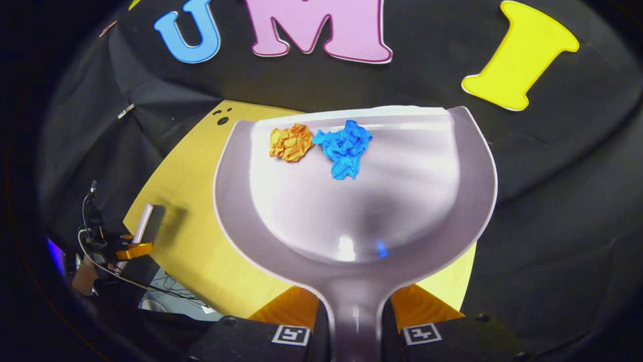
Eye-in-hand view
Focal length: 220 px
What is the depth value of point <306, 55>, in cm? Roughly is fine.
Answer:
approx. 40 cm
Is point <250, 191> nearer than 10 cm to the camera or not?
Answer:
no
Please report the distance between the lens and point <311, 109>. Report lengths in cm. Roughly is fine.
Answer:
approx. 63 cm
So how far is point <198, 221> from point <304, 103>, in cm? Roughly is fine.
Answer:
approx. 50 cm
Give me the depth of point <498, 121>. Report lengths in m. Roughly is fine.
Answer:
approx. 0.32 m
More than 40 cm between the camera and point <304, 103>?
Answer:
yes
